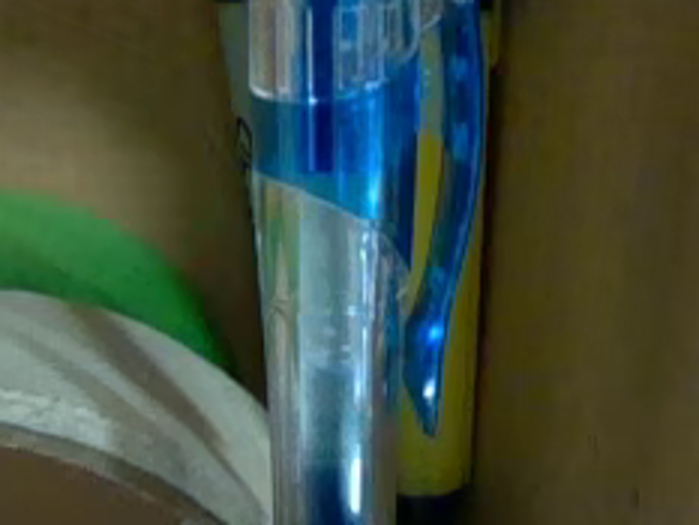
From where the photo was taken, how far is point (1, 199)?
0.159 m

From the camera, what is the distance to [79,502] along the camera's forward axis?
0.575 ft

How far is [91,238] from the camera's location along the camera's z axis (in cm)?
15.9

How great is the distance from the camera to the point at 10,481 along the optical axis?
17.3cm

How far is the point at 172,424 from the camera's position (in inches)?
4.07

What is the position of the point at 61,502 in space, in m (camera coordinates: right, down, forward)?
(-0.053, 0.044, 0.175)

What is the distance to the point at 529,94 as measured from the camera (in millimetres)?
138

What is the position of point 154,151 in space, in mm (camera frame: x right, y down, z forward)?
(-32, -18, 160)

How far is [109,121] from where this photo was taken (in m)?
0.158

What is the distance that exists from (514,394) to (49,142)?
0.274ft

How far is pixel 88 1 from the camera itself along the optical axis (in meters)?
0.152

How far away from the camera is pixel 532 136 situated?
13.7 centimetres

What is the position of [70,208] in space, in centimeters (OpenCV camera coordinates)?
(-4.6, -0.9, 16.1)
